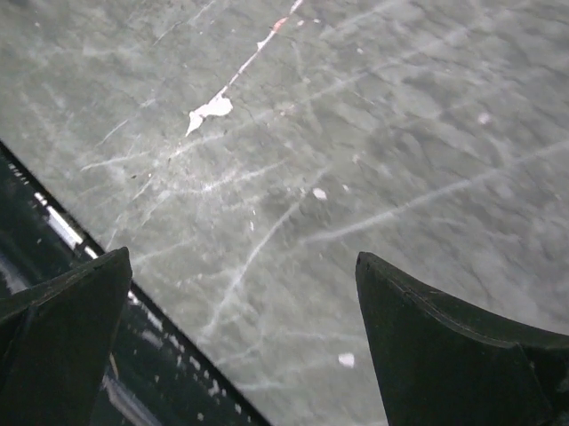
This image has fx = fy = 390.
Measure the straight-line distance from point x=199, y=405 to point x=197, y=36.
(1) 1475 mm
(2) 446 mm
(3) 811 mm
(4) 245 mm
4
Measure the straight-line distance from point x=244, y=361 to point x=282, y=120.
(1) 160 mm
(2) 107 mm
1
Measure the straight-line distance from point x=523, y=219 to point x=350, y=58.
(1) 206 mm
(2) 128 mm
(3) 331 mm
2
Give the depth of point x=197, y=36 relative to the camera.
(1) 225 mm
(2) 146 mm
1
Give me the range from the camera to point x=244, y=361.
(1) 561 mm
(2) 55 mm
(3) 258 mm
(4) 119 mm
3
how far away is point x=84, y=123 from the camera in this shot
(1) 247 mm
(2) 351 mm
1
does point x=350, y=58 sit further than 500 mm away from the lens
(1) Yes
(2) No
2
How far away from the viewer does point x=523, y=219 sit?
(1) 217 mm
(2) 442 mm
1
